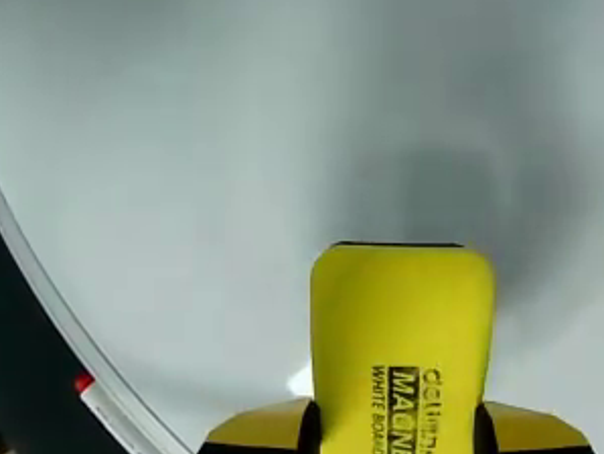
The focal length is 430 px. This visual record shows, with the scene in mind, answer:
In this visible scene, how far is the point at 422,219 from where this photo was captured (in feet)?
0.522

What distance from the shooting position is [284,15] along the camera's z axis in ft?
0.549

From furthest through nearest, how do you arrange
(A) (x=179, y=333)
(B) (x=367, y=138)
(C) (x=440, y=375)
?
(A) (x=179, y=333)
(B) (x=367, y=138)
(C) (x=440, y=375)

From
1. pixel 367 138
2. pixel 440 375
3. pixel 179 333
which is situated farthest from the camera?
pixel 179 333

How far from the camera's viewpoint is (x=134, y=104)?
0.187 meters

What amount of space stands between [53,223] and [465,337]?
0.207 m

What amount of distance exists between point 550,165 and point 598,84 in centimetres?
4.3

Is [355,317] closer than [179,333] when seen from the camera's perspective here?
Yes

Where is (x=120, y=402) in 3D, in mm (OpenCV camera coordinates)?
(-100, 90, 200)

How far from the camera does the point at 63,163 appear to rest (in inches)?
7.87

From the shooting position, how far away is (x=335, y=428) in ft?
0.360

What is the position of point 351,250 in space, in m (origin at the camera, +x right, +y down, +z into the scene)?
(0.012, 0.006, 0.108)

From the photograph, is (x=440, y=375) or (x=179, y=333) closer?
(x=440, y=375)

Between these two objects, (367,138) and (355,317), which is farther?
(367,138)

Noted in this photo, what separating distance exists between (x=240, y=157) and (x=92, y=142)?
0.084m

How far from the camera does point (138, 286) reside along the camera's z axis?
19.1cm

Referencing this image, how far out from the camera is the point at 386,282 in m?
0.106

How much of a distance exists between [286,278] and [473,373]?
0.295ft

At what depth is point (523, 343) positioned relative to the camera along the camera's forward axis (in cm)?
15.2

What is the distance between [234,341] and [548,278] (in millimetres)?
135

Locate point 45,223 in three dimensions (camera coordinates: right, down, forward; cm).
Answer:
(-14.3, -0.1, 20.5)

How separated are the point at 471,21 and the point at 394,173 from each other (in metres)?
0.071

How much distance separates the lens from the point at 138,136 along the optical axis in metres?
0.187
